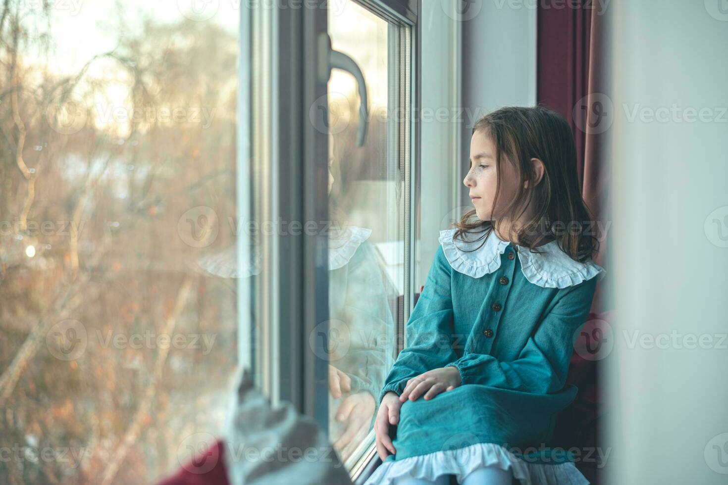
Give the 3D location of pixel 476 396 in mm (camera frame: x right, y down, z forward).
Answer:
(221, 302, 1113)

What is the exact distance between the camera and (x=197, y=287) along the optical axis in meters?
0.90

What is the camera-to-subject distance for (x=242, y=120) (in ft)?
3.20

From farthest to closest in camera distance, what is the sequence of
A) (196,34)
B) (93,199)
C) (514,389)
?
1. (514,389)
2. (196,34)
3. (93,199)

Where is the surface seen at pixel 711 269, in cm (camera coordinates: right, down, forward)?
(62, 5, 101)

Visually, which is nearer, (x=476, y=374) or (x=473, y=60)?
(x=476, y=374)

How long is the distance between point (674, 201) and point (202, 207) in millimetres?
834

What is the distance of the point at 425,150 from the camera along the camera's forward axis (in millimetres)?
2062

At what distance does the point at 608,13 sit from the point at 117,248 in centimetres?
166

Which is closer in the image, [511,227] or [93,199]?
[93,199]

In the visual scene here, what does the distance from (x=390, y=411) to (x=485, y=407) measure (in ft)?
0.66

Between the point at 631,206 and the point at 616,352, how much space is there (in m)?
0.28

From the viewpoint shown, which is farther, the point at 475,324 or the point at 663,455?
the point at 475,324

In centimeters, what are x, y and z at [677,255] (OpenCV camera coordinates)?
(57, 2, 102)

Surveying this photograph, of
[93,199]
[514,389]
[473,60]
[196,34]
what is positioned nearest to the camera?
[93,199]

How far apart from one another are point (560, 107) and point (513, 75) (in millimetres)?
218

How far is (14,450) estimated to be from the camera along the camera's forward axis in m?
0.68

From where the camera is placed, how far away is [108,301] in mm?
763

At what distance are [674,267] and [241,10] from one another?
0.89 metres

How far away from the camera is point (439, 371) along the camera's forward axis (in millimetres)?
1203

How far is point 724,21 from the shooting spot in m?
1.04

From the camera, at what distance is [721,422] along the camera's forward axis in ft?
3.28

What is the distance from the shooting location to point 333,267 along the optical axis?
1255mm
